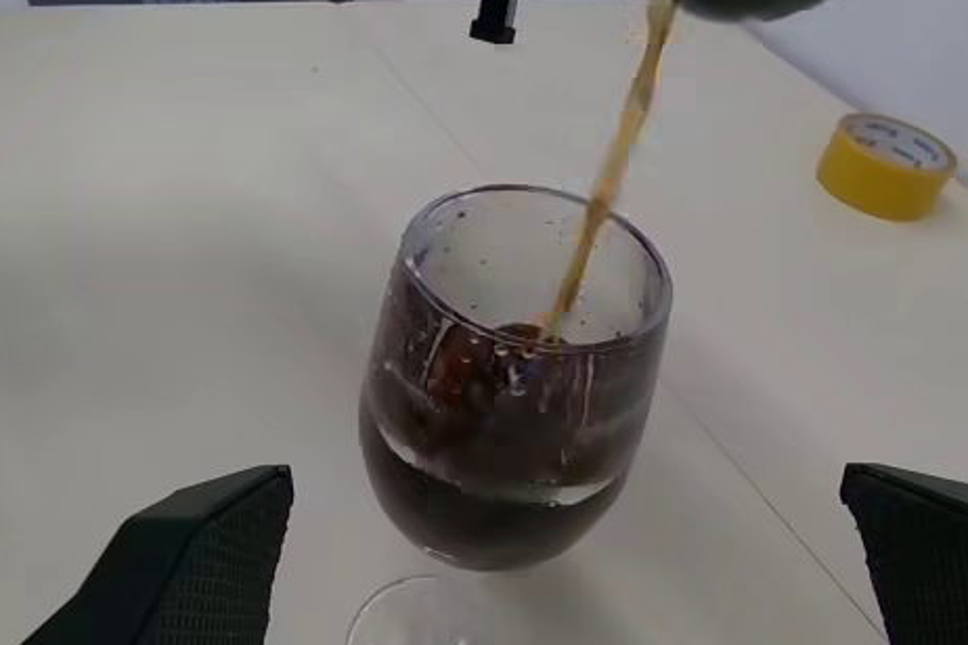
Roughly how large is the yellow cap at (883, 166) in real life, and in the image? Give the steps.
True size ≈ 8.3 cm
Edges: (829, 141), (939, 193)
Size in pixels = √((939 − 829)² + (193 − 141)²) = 122 px
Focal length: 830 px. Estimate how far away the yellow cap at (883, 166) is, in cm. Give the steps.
Depth = focal length × true size ÷ size in pixels = 830 × 8.3 ÷ 122 = 56.5 cm
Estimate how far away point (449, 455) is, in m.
0.18
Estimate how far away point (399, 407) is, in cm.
18.2
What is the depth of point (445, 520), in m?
0.19
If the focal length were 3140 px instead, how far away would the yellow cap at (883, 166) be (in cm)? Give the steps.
Depth = focal length × true size ÷ size in pixels = 3140 × 8.3 ÷ 122 = 213.6 cm
